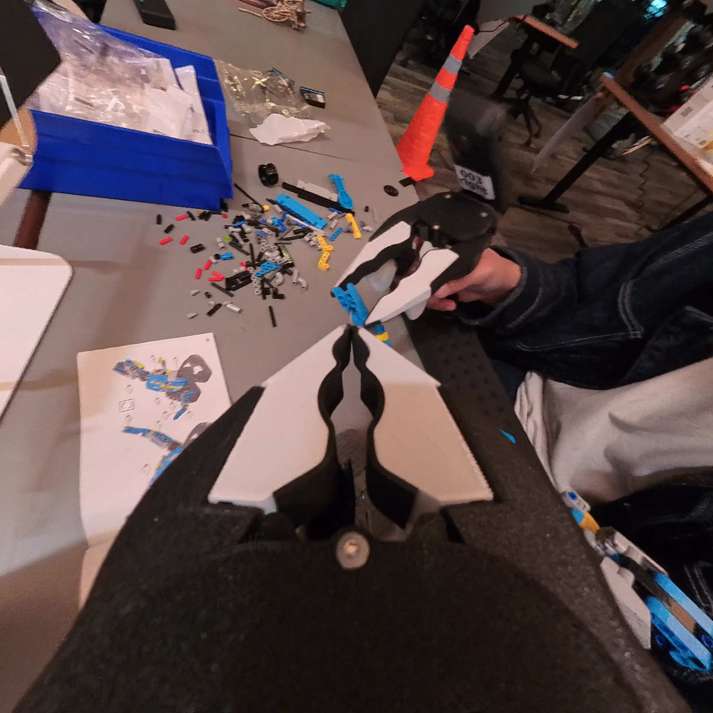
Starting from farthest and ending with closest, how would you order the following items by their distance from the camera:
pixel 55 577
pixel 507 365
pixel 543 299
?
pixel 507 365 → pixel 543 299 → pixel 55 577

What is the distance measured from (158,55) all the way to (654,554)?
86.4cm

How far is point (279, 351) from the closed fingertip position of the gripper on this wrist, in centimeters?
24.5

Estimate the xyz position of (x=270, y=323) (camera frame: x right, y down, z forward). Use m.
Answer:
(-0.112, -0.043, 0.390)

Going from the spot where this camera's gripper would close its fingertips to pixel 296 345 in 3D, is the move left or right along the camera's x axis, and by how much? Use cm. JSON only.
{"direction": "left", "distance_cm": 7.8}

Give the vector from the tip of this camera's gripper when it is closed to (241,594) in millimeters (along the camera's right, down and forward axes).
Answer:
(-18, 51, -107)

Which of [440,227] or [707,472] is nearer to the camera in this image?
[440,227]

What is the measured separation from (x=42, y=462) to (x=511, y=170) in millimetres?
3297

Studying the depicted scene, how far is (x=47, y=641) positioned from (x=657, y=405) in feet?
1.981

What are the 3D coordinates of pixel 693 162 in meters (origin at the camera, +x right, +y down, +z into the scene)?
(1.579, -0.909, 1.403)

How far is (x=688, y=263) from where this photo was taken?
0.345 metres

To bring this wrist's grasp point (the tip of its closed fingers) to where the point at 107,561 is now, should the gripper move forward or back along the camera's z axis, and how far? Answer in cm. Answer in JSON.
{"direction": "back", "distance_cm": 9.9}

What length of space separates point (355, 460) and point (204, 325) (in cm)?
24.1

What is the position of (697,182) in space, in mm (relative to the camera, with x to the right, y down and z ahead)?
(1704, -866, 1493)

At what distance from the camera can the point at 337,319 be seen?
427 mm

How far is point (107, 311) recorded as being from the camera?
332 millimetres

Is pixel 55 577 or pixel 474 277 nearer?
pixel 55 577

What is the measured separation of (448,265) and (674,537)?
0.344m

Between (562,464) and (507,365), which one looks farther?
(507,365)

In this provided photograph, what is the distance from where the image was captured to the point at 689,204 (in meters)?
3.705

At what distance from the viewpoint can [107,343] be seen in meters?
0.318

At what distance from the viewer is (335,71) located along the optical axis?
789 mm

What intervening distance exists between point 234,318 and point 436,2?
3.786 meters

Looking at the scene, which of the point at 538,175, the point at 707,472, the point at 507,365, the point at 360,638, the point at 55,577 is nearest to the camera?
the point at 360,638

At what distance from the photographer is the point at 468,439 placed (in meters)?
0.077

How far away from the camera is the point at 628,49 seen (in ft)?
11.825

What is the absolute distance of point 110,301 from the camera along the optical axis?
338mm
